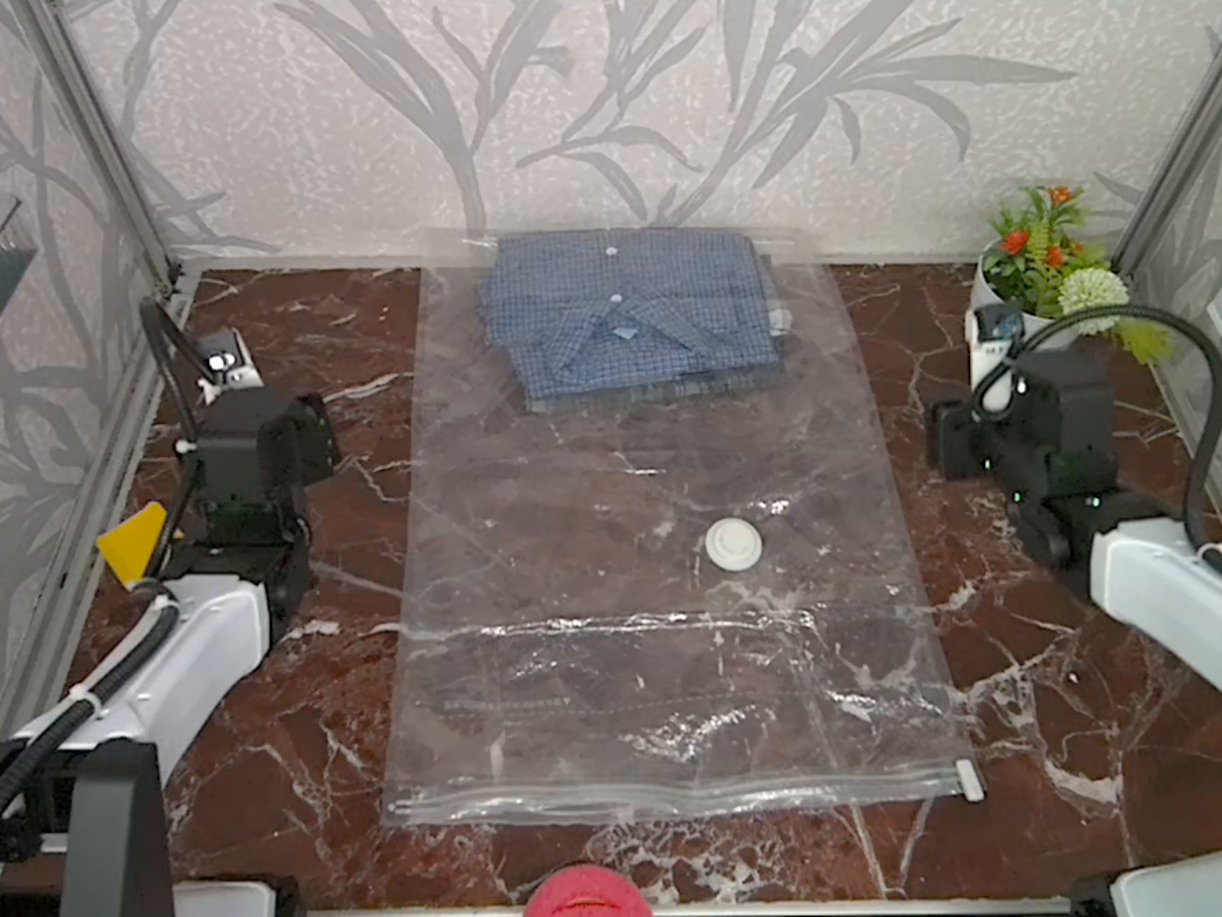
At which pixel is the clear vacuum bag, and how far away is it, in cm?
(654, 563), 98.0 cm
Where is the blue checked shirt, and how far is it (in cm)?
(575, 313), 111.9 cm
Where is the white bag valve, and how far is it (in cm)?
(732, 543), 97.5 cm
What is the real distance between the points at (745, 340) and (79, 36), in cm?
75.5
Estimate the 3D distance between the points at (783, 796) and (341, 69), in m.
0.819
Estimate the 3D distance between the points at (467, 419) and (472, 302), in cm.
16.0
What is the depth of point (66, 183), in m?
1.072
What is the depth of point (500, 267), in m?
1.176
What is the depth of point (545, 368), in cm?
109.8
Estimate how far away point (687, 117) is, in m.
1.120
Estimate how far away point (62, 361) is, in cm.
106.9
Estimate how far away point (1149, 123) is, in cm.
112.3
